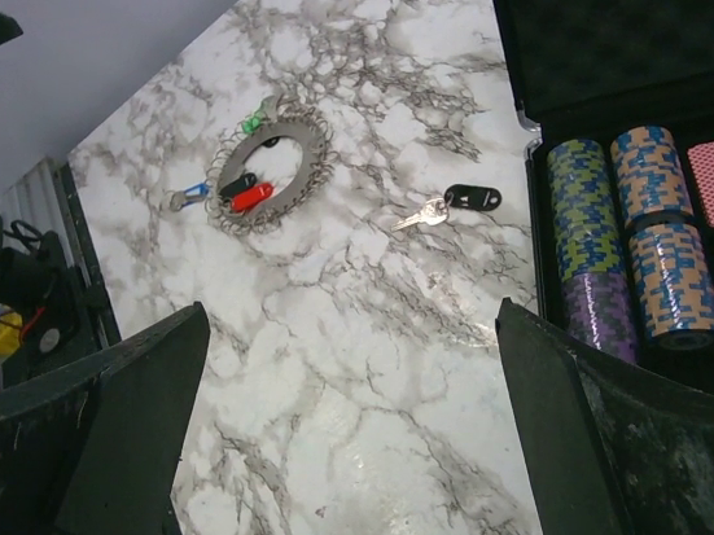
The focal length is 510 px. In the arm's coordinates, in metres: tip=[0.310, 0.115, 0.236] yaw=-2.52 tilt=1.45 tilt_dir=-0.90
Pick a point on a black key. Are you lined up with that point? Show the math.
Black key: at (463, 197)
Spot straight below the gripper: (502, 452)
Offset right in the image: about -0.002 m
Offset up in the image: about 0.200 m
Image right, in the arm's axes = (cos(yaw), sin(yaw)) = (cos(-2.52), sin(-2.52)) = (-0.813, -0.582)
Image up, in the arm's axes = (-sin(yaw), cos(yaw)) = (0.582, -0.813)
Move = offset right * image right + offset up * image up = -0.002 * (-0.813, -0.582) + 0.200 * (0.582, -0.813) = (0.118, -0.161) m
Target = tip + move = (0.310, 0.115) + (0.118, -0.161) = (0.428, -0.046) m
Distance to move = sqrt(0.118^2 + (-0.161)^2) = 0.200 m
Lined up (within 0.02 m)? 0.200 >= 0.02, so no
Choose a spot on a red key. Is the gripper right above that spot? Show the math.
Red key: at (255, 194)
Spot straight below the gripper: (502, 452)
Offset right in the image: about -0.216 m
Offset up in the image: about 0.273 m
Image right, in the arm's axes = (cos(yaw), sin(yaw)) = (cos(-2.52), sin(-2.52)) = (-0.813, -0.582)
Image up, in the arm's axes = (-sin(yaw), cos(yaw)) = (0.582, -0.813)
Move = offset right * image right + offset up * image up = -0.216 * (-0.813, -0.582) + 0.273 * (0.582, -0.813) = (0.334, -0.096) m
Target = tip + move = (0.310, 0.115) + (0.334, -0.096) = (0.644, 0.019) m
Distance to move = sqrt(0.334^2 + (-0.096)^2) = 0.348 m
Lined up (within 0.02 m)? 0.348 >= 0.02, so no
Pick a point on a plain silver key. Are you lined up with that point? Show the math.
Plain silver key: at (434, 213)
Spot straight below the gripper: (502, 452)
Offset right in the image: about -0.029 m
Offset up in the image: about 0.195 m
Image right, in the arm's axes = (cos(yaw), sin(yaw)) = (cos(-2.52), sin(-2.52)) = (-0.813, -0.582)
Image up, in the arm's axes = (-sin(yaw), cos(yaw)) = (0.582, -0.813)
Move = offset right * image right + offset up * image up = -0.029 * (-0.813, -0.582) + 0.195 * (0.582, -0.813) = (0.137, -0.142) m
Target = tip + move = (0.310, 0.115) + (0.137, -0.142) = (0.447, -0.027) m
Distance to move = sqrt(0.137^2 + (-0.142)^2) = 0.197 m
Lined up (within 0.02 m)? 0.197 >= 0.02, so no
